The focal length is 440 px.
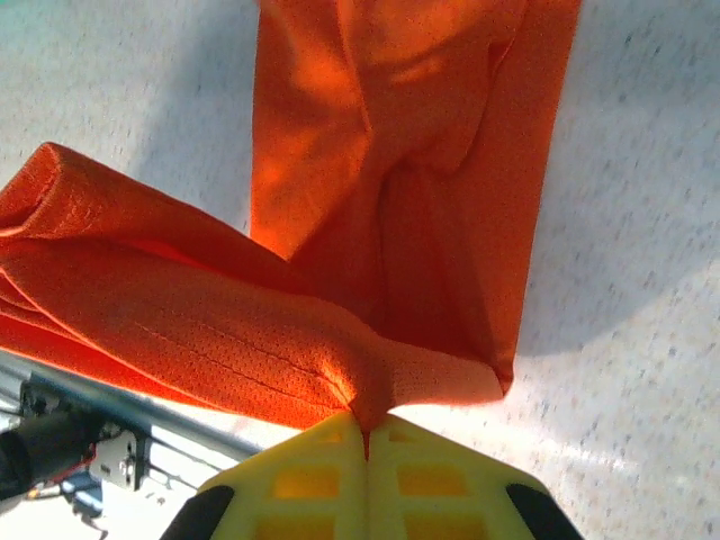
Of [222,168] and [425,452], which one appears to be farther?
[222,168]

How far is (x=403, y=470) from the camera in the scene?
0.070 meters

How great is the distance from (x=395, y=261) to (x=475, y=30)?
0.149 meters

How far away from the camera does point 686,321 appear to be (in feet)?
0.785

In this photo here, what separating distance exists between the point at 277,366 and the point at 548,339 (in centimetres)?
21.4

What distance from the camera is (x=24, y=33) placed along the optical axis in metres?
0.464

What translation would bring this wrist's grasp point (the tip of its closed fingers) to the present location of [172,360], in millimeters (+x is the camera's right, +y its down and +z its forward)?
(-47, -14, 14)

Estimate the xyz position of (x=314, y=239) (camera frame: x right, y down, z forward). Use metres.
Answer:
(-0.034, -0.026, 0.317)

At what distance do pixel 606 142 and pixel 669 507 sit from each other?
0.698ft

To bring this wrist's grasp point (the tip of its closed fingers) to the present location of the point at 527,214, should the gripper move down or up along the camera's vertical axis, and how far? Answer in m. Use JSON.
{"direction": "up", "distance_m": 0.071}

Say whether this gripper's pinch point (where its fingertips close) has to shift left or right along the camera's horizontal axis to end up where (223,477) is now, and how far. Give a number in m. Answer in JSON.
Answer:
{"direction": "left", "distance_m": 0.022}

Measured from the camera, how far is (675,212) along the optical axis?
23.7 centimetres

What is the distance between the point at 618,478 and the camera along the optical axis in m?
0.261

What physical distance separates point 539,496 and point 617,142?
0.245 meters

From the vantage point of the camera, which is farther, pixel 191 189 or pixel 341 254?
pixel 191 189

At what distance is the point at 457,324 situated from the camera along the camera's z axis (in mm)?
283

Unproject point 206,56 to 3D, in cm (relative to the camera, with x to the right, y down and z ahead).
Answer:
(-12.9, -18.2, 36.4)

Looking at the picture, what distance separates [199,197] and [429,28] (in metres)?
0.229

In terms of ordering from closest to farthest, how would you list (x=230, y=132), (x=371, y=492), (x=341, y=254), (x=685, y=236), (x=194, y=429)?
(x=371, y=492) < (x=685, y=236) < (x=341, y=254) < (x=230, y=132) < (x=194, y=429)

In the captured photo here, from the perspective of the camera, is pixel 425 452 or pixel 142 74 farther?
pixel 142 74

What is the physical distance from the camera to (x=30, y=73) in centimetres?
46.6

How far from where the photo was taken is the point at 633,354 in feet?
0.825

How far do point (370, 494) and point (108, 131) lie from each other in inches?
18.43

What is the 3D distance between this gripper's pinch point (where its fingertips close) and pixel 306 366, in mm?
23

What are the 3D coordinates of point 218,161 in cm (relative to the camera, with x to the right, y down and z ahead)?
(-12.0, -9.5, 36.7)

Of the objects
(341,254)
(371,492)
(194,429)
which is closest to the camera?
(371,492)

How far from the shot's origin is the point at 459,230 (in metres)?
0.277
